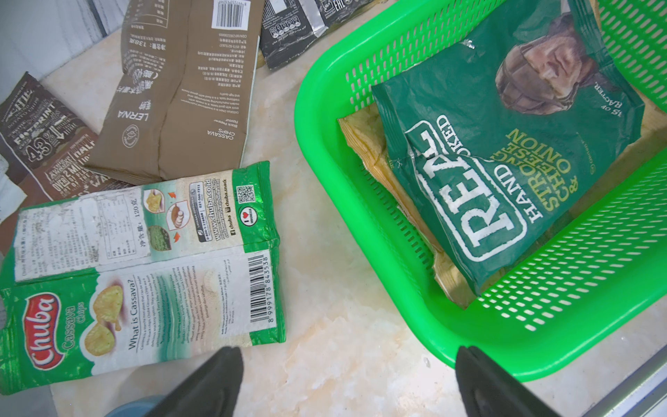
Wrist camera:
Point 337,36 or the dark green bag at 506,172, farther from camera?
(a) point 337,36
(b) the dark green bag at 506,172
a
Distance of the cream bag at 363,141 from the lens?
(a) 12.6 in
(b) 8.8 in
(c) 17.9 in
b
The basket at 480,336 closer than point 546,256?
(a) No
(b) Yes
b
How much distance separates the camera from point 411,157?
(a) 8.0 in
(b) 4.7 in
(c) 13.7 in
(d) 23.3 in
a
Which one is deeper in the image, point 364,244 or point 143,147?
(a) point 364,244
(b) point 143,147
b
